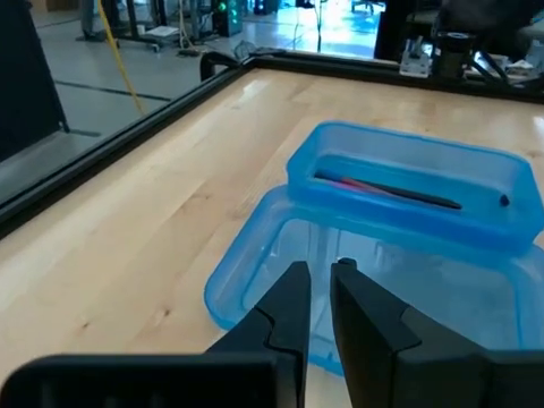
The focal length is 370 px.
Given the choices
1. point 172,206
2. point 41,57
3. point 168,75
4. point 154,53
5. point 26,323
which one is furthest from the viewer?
point 154,53

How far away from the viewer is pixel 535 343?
0.22m

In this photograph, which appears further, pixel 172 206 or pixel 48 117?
pixel 48 117

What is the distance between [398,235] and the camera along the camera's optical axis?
0.965 ft

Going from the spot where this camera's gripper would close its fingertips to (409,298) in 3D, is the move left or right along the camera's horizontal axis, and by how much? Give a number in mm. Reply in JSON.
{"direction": "right", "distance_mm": 87}

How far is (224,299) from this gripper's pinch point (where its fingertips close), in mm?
159

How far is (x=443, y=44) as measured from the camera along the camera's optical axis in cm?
62.8

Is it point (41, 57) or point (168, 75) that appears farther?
point (168, 75)

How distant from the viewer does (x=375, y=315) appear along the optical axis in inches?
2.79

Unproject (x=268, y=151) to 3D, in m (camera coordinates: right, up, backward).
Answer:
(-0.004, 0.064, -0.446)

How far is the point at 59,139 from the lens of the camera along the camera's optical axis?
217.6 centimetres

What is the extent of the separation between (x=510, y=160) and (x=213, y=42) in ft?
12.40

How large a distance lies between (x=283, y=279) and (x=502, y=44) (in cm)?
98.6

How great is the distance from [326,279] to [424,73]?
0.54 m

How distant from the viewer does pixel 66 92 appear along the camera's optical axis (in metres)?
2.83

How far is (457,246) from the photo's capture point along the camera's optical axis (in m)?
0.28

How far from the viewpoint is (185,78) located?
3127mm

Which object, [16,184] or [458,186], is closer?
[458,186]

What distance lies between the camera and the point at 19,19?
1960 mm

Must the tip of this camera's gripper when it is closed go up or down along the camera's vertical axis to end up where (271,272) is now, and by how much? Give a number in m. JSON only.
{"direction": "down", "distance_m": 0.033}

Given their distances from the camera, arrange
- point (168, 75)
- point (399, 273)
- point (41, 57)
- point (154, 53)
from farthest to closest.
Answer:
point (154, 53) → point (168, 75) → point (41, 57) → point (399, 273)

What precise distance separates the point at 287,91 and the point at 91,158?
35.2cm

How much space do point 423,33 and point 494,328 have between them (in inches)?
23.22

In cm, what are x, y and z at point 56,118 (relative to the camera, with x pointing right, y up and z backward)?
(-132.5, 52.5, -228.0)

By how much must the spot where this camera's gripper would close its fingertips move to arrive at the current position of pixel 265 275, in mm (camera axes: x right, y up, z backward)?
(-18, -35, -171)

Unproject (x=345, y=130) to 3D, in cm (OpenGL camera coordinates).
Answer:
(8.3, 8.2, -41.3)

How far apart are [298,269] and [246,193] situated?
0.27 m
